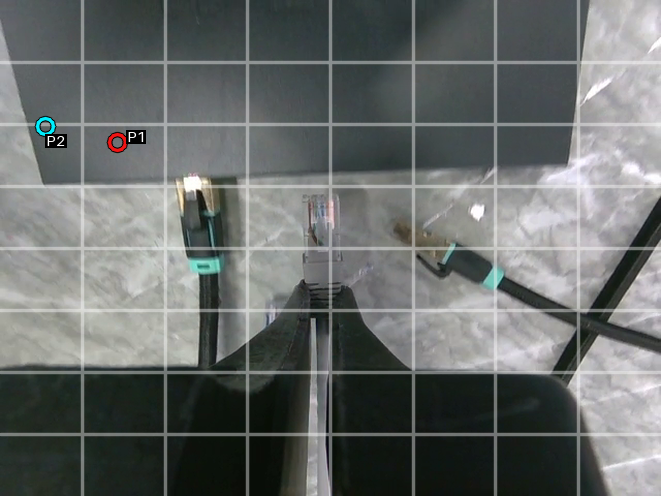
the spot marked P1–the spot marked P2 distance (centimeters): 2.1
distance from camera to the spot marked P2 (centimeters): 11.6
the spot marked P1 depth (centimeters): 11.8
